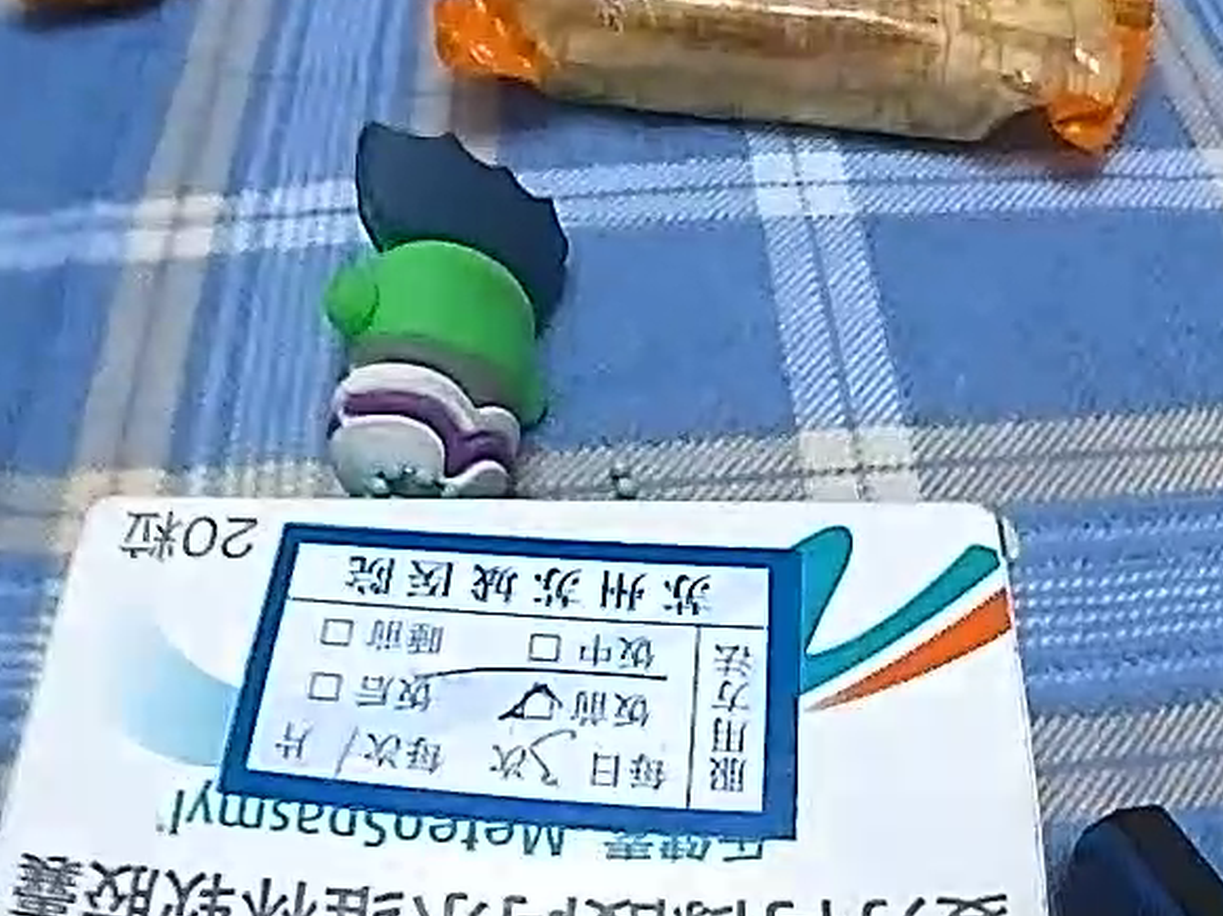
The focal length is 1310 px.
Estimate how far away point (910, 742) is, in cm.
10.2
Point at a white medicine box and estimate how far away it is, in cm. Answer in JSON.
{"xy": [520, 769], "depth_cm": 10.3}
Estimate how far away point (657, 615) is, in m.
0.11
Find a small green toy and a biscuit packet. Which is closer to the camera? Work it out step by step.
Small green toy: pixel (447, 327), depth ≈ 13.4 cm
Biscuit packet: pixel (805, 1), depth ≈ 16.2 cm
Compare the depths: 13.4 < 16.2
Closer: small green toy
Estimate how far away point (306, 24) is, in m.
0.20
